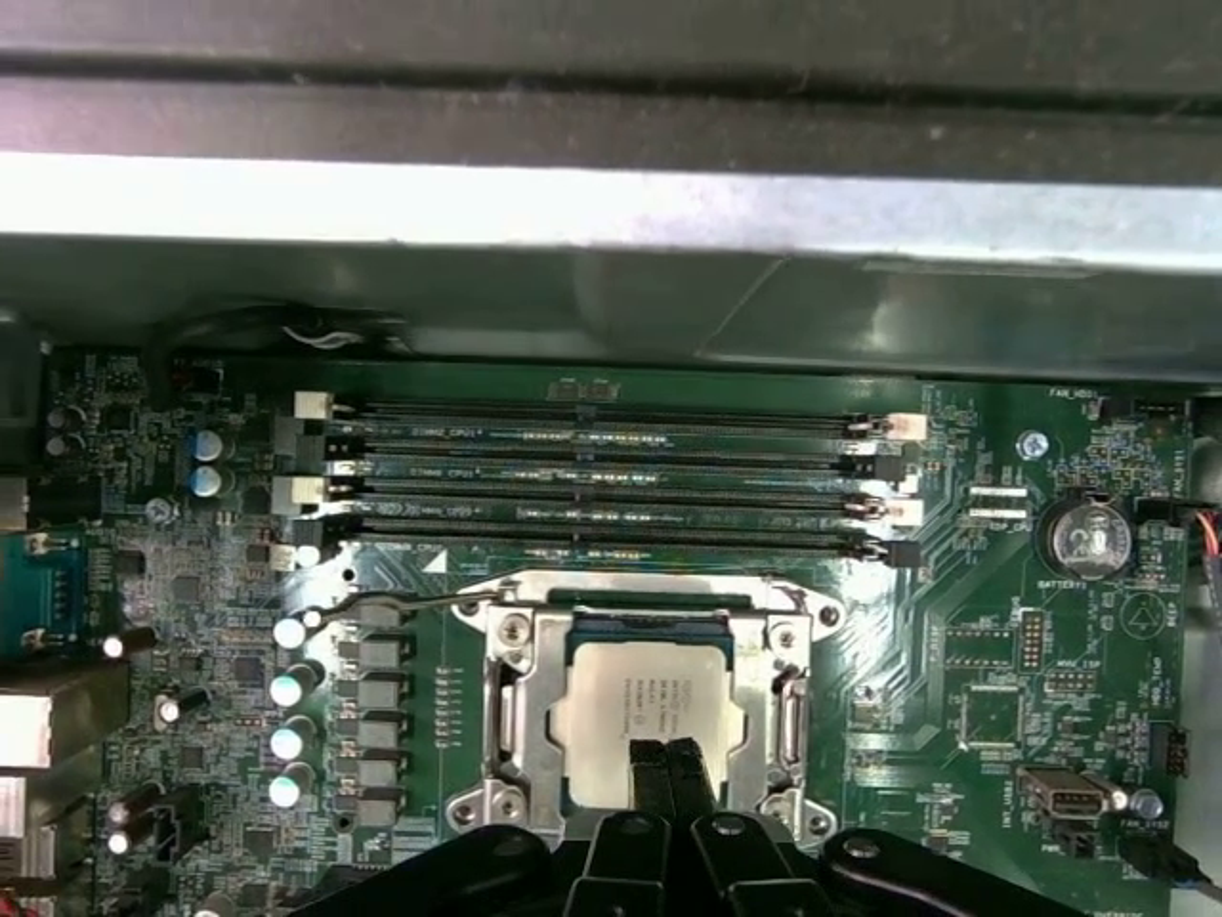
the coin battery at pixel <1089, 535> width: 24 millimetres.
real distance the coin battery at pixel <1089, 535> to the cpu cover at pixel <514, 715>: 154 millimetres.
